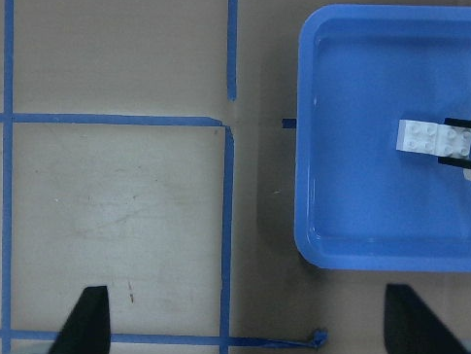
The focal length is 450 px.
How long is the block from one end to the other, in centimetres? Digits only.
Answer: 7.1
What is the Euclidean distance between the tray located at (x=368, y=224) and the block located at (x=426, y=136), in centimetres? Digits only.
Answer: 11.0
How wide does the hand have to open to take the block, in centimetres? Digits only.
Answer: 3.4
